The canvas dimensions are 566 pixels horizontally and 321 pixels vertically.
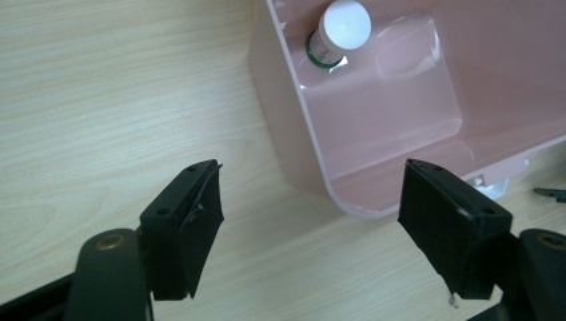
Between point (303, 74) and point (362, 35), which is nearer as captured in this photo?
point (362, 35)

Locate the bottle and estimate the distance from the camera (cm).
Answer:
(339, 32), 22.6 cm

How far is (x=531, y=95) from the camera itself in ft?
0.79

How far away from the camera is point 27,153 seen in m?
0.23

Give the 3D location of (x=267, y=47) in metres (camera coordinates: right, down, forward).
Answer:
(-0.009, -0.068, 0.174)

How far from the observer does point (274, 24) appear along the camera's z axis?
0.472 feet

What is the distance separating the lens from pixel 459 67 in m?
0.29

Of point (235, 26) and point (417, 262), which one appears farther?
point (417, 262)

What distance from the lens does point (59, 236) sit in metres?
0.23

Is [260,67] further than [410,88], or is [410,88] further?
[410,88]

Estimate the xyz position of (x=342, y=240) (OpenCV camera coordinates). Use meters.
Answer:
(0.058, 0.078, 0.285)

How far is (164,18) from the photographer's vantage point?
25.1 centimetres

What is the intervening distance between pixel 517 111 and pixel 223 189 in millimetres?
268

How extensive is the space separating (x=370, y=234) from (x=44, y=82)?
318mm

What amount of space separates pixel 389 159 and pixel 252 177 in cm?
13.9

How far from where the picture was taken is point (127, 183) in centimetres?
24.4

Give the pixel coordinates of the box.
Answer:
(294, 134)

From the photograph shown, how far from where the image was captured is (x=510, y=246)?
0.219 feet

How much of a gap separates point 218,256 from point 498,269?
0.745 feet
